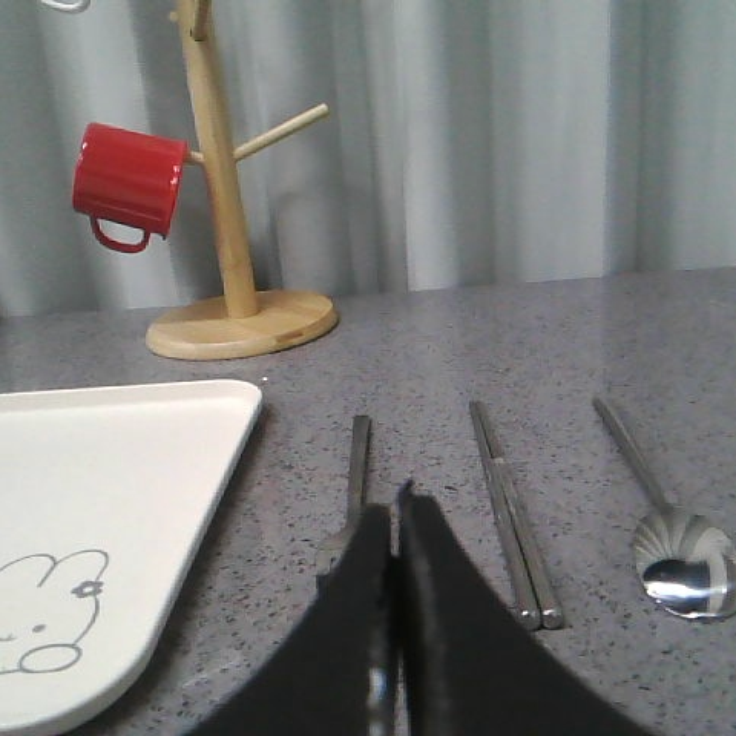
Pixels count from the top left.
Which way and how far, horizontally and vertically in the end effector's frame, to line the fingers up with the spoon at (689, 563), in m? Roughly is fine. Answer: 0.11 metres to the right, 0.10 metres down
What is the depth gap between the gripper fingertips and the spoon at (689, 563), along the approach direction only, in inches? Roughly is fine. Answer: 5 inches
